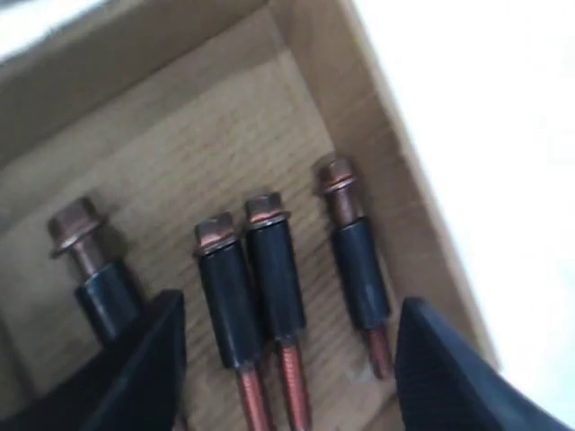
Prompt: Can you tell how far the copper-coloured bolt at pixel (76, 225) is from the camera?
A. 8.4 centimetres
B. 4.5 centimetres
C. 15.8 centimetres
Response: C

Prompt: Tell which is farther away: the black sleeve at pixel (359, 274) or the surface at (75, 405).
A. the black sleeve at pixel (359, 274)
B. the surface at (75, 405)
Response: A

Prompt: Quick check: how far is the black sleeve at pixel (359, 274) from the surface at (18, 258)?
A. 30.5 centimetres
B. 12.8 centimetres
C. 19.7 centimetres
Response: B

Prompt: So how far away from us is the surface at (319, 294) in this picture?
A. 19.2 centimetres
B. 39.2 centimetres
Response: A

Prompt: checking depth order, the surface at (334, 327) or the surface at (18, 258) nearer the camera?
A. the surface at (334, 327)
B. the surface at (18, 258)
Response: B

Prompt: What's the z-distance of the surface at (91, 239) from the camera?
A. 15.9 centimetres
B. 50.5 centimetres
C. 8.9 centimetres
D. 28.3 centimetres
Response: A

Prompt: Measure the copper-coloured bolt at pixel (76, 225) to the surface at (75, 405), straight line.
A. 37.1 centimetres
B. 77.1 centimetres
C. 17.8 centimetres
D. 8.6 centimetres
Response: D

